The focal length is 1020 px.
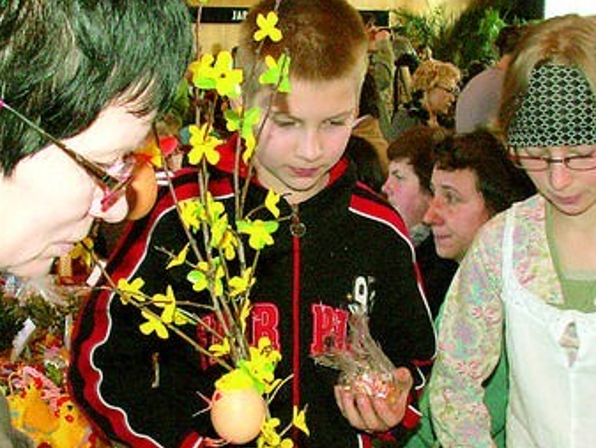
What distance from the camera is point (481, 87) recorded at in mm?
4832

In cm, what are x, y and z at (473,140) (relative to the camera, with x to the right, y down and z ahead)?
(46, -21, 267)

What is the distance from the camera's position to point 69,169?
2.97 feet

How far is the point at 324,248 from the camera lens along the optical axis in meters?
1.90

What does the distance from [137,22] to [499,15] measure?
15.1m

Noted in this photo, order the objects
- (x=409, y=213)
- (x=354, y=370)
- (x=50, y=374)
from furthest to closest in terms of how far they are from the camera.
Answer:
(x=409, y=213) → (x=50, y=374) → (x=354, y=370)

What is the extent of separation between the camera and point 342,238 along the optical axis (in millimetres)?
1921

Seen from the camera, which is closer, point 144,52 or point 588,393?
point 144,52

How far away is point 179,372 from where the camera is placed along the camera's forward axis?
1855 mm

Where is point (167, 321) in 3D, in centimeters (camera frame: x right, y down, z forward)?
(-15, 11, 120)

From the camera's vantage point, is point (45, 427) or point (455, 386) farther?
point (45, 427)

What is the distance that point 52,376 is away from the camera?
2433 mm

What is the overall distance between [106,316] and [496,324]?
2.26 feet

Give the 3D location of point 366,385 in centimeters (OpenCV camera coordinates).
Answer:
(11, 26, 161)

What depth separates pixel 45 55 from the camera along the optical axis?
0.84 metres

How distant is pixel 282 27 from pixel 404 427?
2.43 feet

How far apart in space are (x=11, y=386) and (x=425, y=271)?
114 cm

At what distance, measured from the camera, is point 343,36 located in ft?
6.04

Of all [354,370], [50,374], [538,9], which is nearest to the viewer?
[354,370]

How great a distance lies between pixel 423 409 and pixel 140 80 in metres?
1.25

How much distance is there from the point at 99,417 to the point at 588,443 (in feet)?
2.78

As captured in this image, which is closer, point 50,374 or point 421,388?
point 421,388

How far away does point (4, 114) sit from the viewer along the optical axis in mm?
838
